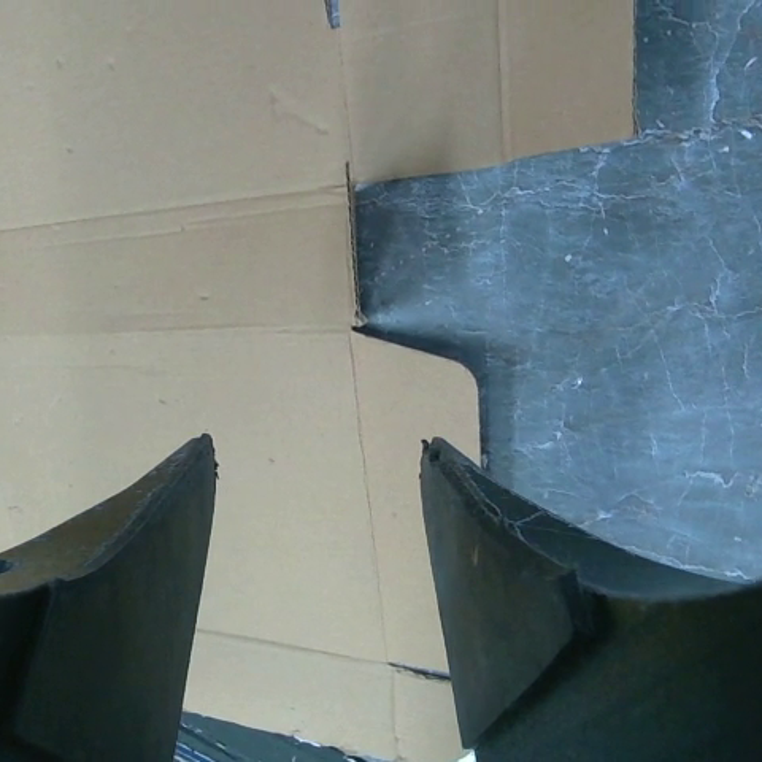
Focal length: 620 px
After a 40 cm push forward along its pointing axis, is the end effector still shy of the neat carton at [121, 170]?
Nope.
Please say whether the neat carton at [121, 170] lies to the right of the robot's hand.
Nope.
